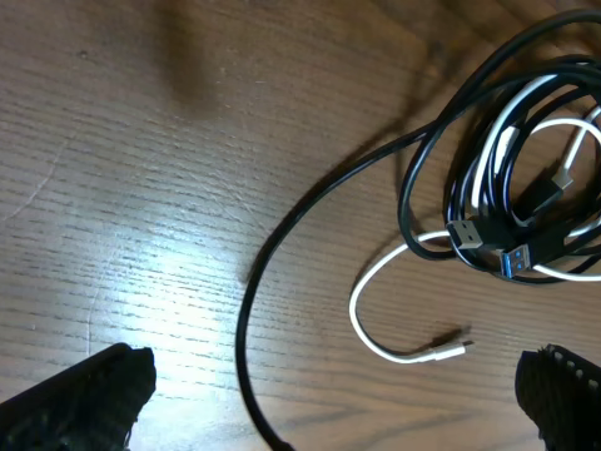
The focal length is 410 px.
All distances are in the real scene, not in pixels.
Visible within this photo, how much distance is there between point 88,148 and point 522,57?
7.12 inches

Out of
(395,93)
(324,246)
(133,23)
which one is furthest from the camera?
(324,246)

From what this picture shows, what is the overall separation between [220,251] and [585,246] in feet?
0.641

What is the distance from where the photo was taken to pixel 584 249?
0.697 ft

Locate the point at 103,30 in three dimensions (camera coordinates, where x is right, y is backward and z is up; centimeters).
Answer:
(-6.5, -14.1, 6.5)

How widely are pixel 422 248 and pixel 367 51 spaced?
9.2 centimetres

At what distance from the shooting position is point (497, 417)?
0.864ft

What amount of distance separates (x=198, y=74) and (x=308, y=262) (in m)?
0.091

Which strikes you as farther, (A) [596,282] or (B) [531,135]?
(A) [596,282]

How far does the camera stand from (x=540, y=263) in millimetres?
197

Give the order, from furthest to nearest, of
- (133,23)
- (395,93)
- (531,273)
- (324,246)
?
(531,273), (324,246), (395,93), (133,23)

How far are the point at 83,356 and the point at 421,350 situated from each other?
0.169 metres

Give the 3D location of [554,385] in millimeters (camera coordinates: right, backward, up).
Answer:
(57, -86, -36)

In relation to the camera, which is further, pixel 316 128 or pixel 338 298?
pixel 338 298

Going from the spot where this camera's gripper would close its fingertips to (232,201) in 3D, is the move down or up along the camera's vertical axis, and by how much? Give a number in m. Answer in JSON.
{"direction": "up", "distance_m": 0.044}

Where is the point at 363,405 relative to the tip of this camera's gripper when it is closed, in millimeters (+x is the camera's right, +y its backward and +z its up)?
(29, -138, -71)

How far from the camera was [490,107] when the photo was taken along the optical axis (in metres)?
0.175

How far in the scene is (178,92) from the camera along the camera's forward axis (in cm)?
15.2

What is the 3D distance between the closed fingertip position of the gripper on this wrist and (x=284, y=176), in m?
0.095

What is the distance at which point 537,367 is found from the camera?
3.62 inches

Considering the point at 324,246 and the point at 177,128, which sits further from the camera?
the point at 324,246

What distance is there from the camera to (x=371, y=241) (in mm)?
191

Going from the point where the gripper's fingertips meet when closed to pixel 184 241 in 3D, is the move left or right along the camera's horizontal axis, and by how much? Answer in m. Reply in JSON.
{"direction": "left", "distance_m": 0.056}

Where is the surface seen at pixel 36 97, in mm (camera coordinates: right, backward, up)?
(-89, -145, 43)

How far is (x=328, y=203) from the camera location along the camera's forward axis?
0.589 feet

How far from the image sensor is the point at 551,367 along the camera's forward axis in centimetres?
8.7

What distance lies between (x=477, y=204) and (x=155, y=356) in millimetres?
167
